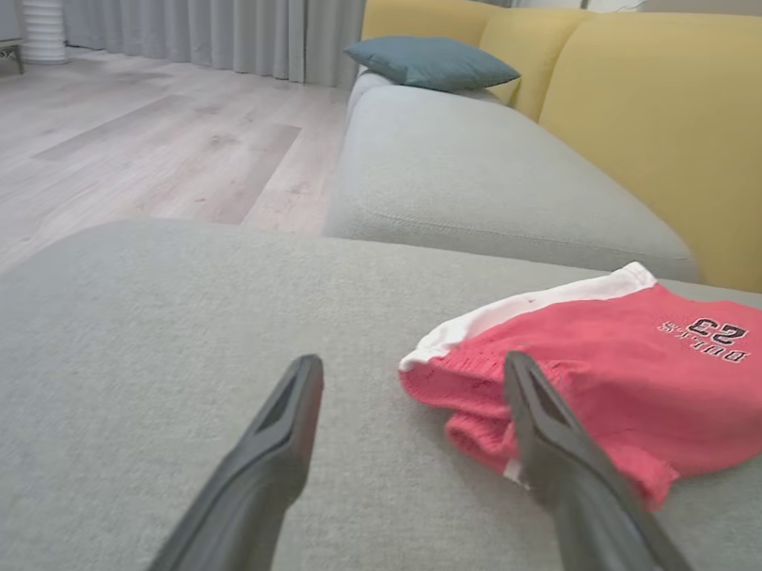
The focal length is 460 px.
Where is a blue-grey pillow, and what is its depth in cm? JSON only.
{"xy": [436, 64], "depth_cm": 153.2}
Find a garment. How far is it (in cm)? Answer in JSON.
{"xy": [678, 374], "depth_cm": 22.7}
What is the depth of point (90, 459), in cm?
20.2
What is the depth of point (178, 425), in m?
0.223
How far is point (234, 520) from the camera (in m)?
0.065
